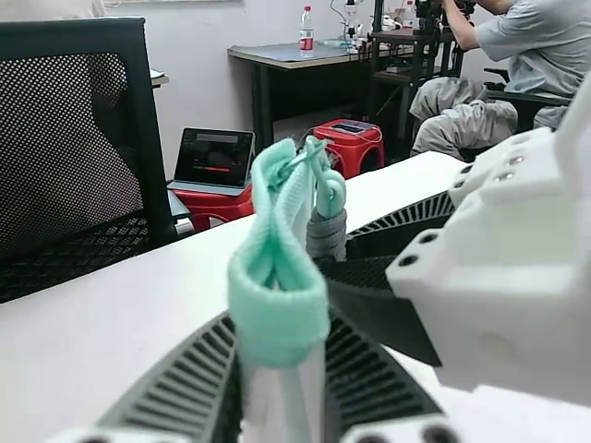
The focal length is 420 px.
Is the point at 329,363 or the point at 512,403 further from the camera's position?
the point at 512,403

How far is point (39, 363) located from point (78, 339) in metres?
0.030

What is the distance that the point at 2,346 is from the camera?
32.0 cm

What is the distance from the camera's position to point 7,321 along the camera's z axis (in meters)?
0.343

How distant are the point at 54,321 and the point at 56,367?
5.2 centimetres

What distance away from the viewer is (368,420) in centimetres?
8.1

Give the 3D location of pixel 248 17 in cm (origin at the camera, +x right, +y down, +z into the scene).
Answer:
(-23.7, -104.5, 213.2)

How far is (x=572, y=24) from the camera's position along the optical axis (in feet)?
4.196

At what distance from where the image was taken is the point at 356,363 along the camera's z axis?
0.093 metres

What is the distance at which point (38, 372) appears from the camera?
11.77 inches

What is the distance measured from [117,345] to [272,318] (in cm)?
27.7

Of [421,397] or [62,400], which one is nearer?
[421,397]

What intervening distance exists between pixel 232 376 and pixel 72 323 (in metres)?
0.302

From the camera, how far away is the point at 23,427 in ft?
0.861

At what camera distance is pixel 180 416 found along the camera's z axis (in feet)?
0.267

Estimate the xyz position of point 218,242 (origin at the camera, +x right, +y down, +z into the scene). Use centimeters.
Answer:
(-8.1, 2.1, 43.5)

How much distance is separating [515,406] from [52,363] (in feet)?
1.071

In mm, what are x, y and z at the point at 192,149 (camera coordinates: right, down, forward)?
(-295, -207, 1194)

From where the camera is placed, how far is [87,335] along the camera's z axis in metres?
0.327

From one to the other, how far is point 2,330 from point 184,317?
0.474ft

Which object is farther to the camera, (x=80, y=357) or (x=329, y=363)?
(x=80, y=357)
